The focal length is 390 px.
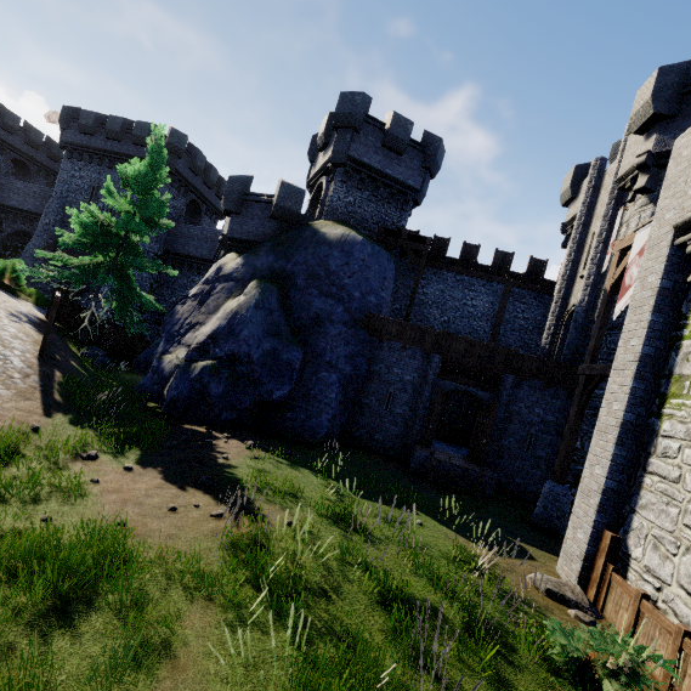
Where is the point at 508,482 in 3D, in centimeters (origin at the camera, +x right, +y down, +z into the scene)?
(675, 571, 1630)

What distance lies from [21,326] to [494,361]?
18133mm

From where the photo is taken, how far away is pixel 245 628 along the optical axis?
491 centimetres

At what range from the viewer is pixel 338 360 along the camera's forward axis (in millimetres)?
16459

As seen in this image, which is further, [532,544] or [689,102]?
[689,102]

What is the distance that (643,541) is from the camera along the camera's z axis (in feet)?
25.2

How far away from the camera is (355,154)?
21.3m

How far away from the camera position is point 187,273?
32429mm

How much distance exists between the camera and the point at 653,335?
8.66 m

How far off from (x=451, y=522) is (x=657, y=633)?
15.3 feet

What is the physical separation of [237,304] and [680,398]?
1402 centimetres

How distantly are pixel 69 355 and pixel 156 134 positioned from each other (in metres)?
11.3

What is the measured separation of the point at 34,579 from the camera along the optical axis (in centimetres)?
429

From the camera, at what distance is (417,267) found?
824 inches

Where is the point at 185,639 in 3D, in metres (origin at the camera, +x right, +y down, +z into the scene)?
(-1.89, 3.46, 4.45)

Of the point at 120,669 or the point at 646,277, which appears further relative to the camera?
the point at 646,277

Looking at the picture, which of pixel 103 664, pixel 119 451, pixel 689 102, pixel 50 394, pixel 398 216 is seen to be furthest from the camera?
pixel 398 216

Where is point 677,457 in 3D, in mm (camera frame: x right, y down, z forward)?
(6216, 2100, 7475)

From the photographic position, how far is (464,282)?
78.7ft

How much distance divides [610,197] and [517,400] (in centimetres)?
986

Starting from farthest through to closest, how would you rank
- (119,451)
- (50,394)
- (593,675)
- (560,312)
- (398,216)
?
(398,216) > (560,312) > (50,394) > (119,451) > (593,675)

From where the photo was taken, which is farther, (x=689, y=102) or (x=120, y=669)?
(x=689, y=102)

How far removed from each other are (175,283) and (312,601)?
31745 mm
